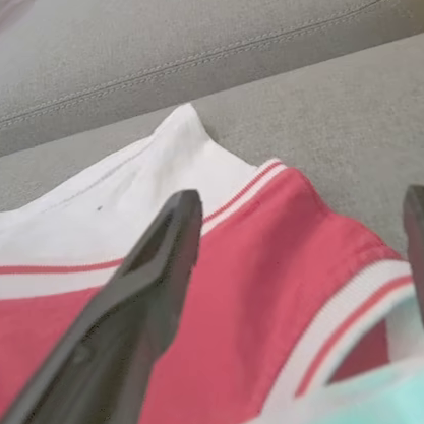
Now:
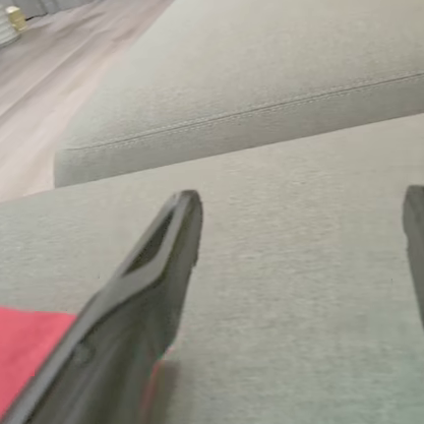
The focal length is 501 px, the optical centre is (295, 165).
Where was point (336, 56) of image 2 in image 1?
[231, 9]
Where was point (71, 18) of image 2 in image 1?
out of view
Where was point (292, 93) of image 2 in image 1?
[185, 52]
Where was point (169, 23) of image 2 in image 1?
out of view
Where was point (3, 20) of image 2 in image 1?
out of view
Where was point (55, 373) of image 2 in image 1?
on the gripper
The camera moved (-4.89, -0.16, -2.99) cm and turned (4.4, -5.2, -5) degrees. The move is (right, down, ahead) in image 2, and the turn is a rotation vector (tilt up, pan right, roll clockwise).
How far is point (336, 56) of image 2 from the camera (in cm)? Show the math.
Match in image 1: (231, 9)
Lens distortion: small
Without the rotation = (231, 9) rotated by (-4.4, 5.2, 5) degrees = (289, 48)
Parallax in x = 289 - 336 = -47 px
Pixels from centre = 289 - 295 = -6 px
Depth = (focal length * move right - pixels from centre * move ahead) / parallax = (501 * (-4.89) - (-6) * (-2.99)) / (-47) = (-2449.89 - 17.94) / (-47) = -2467.83 / (-47) = 52.5 cm
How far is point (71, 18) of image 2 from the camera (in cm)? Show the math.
Match in image 1: out of view, so can't triangulate
Depth ≈ 336.2 cm
